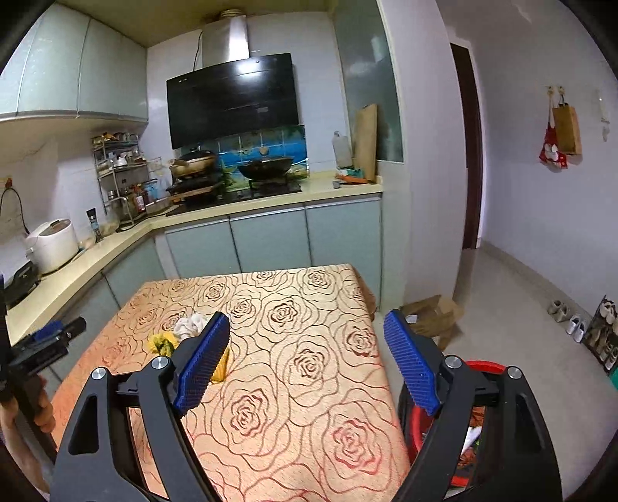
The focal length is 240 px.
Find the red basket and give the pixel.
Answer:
[479, 365]

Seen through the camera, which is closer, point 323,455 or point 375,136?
point 323,455

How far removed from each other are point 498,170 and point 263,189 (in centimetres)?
201.0

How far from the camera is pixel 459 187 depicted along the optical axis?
0.843 m

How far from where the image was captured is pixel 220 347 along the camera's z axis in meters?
0.100

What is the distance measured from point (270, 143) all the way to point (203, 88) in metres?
0.606

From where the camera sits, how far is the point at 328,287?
1.757 feet

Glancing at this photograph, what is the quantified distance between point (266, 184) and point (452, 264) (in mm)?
1091

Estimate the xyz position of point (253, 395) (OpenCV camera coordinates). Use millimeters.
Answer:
(-77, 204, 291)

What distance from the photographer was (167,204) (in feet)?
4.393

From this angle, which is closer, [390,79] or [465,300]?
[390,79]

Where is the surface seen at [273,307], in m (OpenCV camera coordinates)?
(-0.071, 0.112, 0.487)

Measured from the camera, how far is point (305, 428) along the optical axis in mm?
239

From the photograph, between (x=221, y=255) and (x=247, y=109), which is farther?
(x=247, y=109)

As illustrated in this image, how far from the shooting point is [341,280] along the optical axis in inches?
21.70

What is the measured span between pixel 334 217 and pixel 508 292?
1442 mm

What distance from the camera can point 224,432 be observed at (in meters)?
0.233

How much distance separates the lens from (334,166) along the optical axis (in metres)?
1.560
